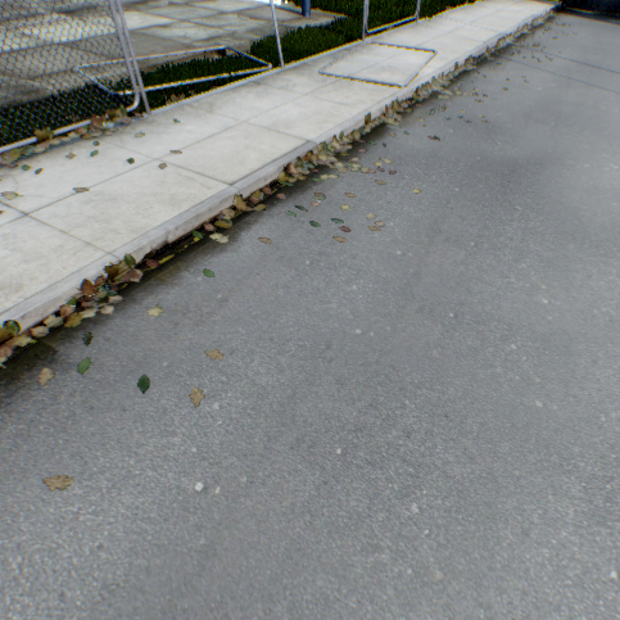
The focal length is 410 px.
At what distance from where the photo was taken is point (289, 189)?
19.9ft

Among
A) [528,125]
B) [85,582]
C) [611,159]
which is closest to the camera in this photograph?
[85,582]

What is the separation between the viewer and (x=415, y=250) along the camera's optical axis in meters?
4.92

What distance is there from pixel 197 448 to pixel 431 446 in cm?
176

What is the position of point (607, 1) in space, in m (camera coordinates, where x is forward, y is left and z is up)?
(18.90, -13.68, 13.96)

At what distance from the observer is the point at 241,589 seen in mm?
2326

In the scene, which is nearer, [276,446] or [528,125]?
[276,446]

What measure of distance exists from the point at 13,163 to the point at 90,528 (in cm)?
521

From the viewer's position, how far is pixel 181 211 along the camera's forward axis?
5194mm

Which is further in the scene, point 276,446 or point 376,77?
point 376,77

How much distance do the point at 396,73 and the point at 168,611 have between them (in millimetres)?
10782

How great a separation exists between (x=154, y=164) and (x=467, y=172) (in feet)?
15.3

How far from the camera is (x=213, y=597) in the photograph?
7.56 ft

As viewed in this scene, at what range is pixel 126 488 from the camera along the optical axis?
2829 mm

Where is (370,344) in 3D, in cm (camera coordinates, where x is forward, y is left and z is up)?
(378, -58, -34)

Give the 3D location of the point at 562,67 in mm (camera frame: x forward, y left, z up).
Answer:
(11619, -7178, 6782)

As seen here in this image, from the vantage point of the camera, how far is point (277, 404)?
331 cm

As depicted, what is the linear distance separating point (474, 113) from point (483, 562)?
28.6ft

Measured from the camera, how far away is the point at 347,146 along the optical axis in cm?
721

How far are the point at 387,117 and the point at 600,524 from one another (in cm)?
776

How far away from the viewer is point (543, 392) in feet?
10.9

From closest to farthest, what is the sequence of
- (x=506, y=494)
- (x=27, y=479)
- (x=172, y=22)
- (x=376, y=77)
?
(x=506, y=494), (x=27, y=479), (x=376, y=77), (x=172, y=22)

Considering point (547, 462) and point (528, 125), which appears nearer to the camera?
point (547, 462)
